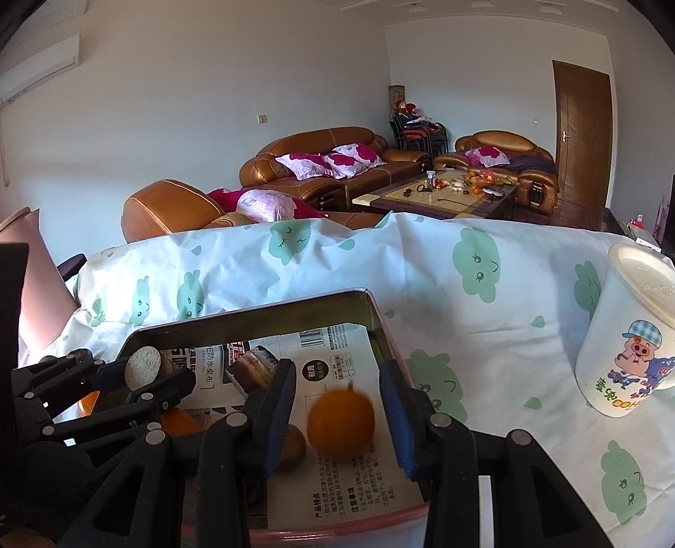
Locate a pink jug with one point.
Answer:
(29, 278)

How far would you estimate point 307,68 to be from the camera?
8.641 feet

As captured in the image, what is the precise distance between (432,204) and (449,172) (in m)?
0.953

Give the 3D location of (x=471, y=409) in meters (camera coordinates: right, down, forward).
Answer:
(0.086, 0.084, 0.146)

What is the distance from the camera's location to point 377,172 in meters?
2.660

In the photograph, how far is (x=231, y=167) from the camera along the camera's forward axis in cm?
242.3

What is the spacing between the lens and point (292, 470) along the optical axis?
0.410 ft

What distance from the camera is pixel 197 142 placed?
208.8 cm

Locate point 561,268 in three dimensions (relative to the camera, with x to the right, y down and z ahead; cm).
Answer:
(20.2, -1.0, 19.1)

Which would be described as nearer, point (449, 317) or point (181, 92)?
point (449, 317)

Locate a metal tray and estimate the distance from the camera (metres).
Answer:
(259, 315), 0.196 metres

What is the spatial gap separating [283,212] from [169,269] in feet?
3.551

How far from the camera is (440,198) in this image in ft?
5.049

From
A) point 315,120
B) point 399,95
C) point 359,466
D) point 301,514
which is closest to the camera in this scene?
point 301,514

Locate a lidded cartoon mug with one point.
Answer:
(635, 337)

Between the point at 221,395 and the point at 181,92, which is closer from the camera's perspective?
the point at 221,395

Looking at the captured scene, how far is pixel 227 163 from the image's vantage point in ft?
7.804

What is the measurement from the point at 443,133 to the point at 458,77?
38.63 inches

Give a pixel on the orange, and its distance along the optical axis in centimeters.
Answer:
(341, 422), 11.7 centimeters

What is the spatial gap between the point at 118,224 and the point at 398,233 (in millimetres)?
2440

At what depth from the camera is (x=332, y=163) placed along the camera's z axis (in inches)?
97.91
